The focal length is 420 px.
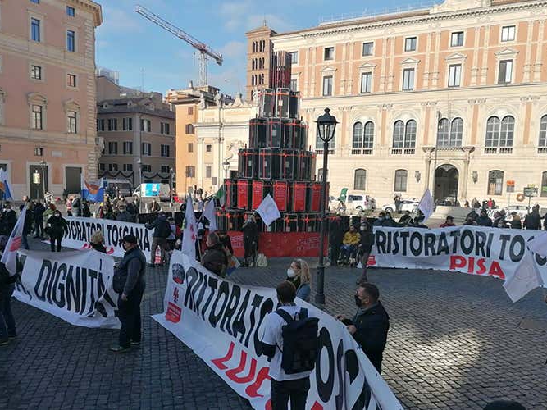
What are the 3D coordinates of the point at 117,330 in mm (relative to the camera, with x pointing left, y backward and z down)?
(2895, -7915, 2340)

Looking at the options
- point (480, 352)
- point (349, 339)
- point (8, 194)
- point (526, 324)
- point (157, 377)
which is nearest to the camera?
point (349, 339)

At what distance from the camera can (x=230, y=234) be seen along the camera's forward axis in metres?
16.4

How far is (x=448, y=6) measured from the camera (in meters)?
46.0

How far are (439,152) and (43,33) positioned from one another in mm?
42722

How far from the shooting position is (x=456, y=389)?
19.8 ft

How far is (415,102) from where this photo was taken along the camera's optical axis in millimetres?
47360

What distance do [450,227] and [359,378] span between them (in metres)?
11.4

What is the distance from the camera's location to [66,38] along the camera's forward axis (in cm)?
4449

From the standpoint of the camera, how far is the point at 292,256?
1645 centimetres

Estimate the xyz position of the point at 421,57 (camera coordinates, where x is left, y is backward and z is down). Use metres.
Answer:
(-16.46, -47.23, -16.41)

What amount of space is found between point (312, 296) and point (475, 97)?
138ft

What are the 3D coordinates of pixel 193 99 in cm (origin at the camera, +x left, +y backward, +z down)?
(1191, -6308, -1563)

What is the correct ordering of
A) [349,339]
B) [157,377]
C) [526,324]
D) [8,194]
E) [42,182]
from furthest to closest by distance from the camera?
[42,182]
[8,194]
[526,324]
[157,377]
[349,339]

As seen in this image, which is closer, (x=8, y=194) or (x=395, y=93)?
(x=8, y=194)

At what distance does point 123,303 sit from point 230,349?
6.12ft

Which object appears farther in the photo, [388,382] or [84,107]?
[84,107]

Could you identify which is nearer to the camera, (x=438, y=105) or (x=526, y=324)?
(x=526, y=324)

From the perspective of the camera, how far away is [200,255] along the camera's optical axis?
11.9m

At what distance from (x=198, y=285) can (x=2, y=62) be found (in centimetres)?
4219

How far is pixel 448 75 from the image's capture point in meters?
46.2

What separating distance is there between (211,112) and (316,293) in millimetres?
50126

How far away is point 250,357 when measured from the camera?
5.98m
